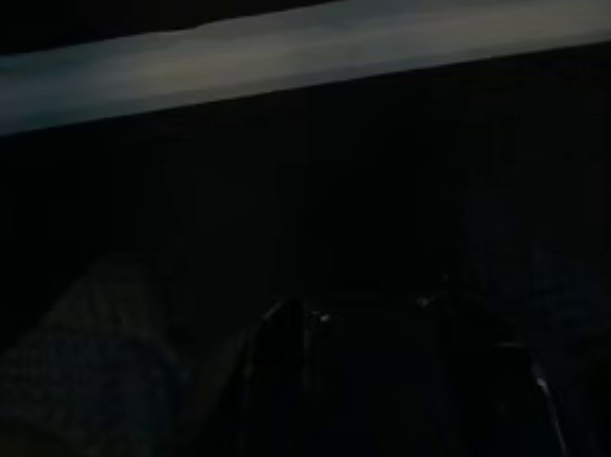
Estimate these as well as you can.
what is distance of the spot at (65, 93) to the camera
700 millimeters
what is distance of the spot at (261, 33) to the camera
714 millimeters
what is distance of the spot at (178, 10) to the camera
711 millimeters
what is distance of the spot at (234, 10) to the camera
714 millimeters
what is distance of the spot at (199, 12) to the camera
712 millimeters
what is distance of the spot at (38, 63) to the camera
699 millimeters
